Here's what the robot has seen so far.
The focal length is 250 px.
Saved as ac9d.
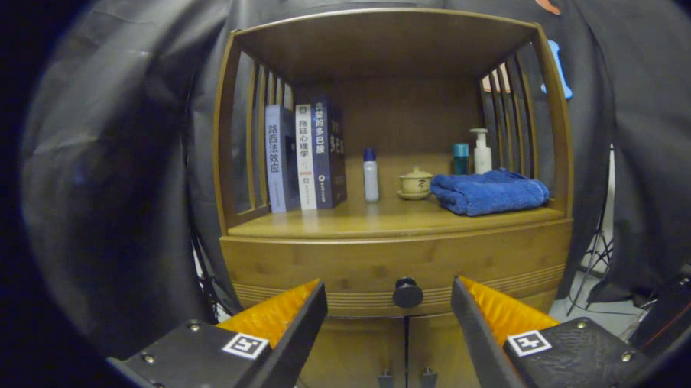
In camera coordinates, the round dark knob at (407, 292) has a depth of twenty-eight centimetres.
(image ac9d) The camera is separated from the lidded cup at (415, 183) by fifty-four centimetres.
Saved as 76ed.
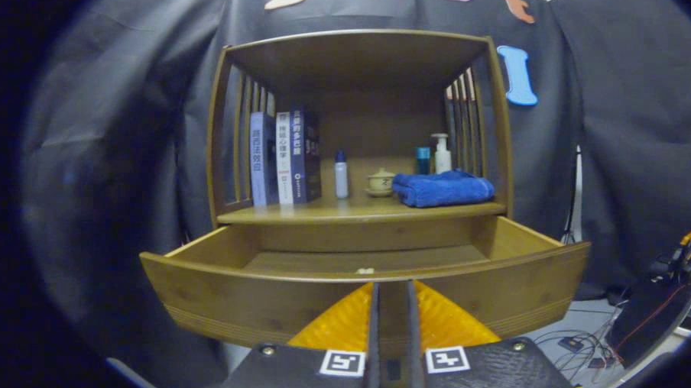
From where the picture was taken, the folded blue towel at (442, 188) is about forty-three centimetres away.
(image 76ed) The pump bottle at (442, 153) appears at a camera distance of sixty-five centimetres.
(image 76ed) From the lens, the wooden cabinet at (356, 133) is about seventy-five centimetres away.
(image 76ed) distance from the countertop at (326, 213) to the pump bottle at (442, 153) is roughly forty centimetres
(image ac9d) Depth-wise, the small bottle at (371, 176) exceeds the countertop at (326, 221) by sixteen centimetres.
